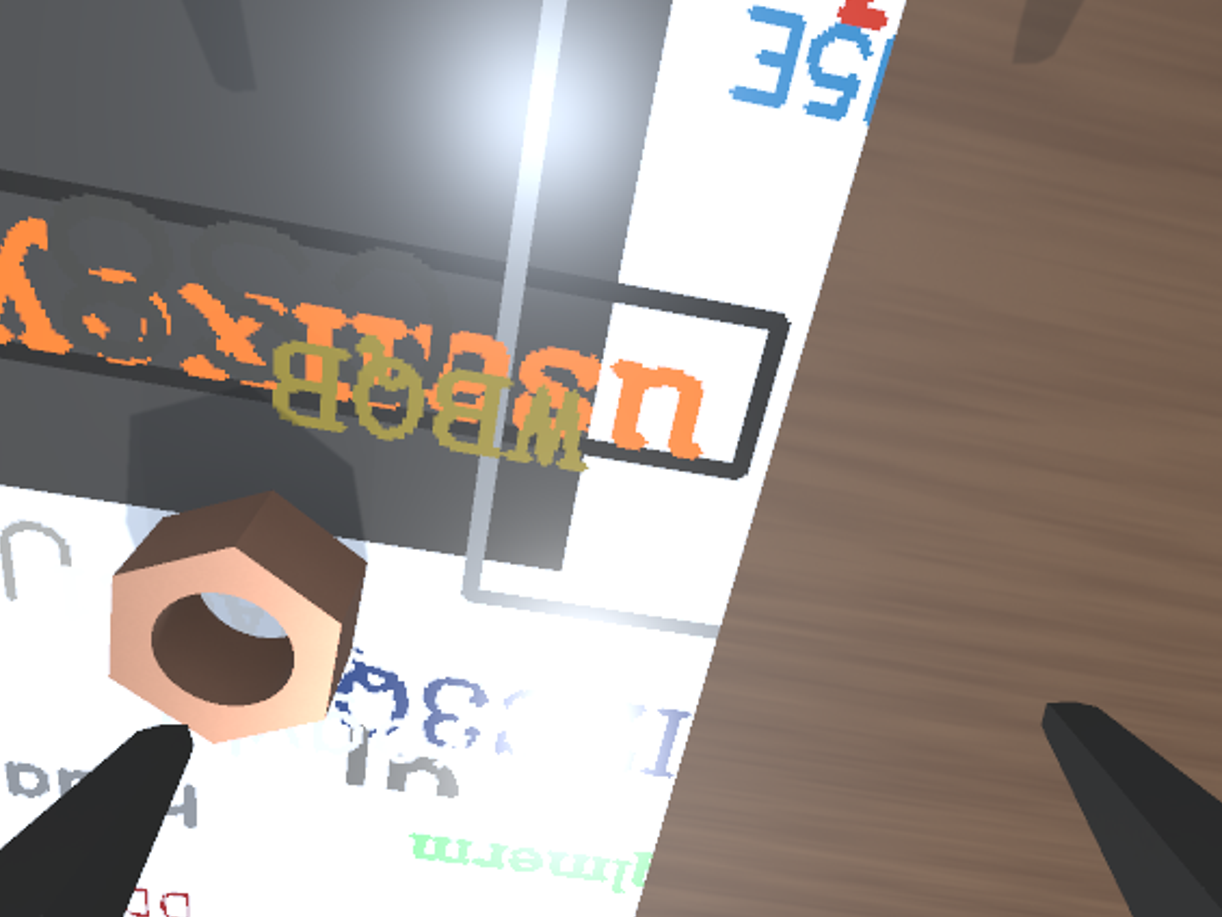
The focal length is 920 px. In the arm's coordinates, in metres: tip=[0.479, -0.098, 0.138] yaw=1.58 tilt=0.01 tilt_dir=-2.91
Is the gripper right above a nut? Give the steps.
Nut: pixel (223, 658)
Going straight down, the gripper lands at: (611, 482)
Gap right in the image ~ -0.075 m
Gap up in the image ~ -0.031 m
Image right, in the arm's axes = (cos(yaw), sin(yaw)) = (cos(1.58), sin(1.58)) = (-0.009, 1.000)
Image up, in the arm's axes = (-sin(yaw), cos(yaw)) = (-1.000, -0.009)
Move = gap right * image right + gap up * image up = -0.075 * (-0.009, 1.000) + (-0.031) * (-1.000, -0.009) = (0.032, -0.075) m
Goal = tip + move = (0.479, -0.098) + (0.032, -0.075) = (0.511, -0.173) m
Distance to move = sqrt(0.032**2 + (-0.075)**2) = 0.082 m
Lined up (within 0.02 m)? 0.082 >= 0.02, so no
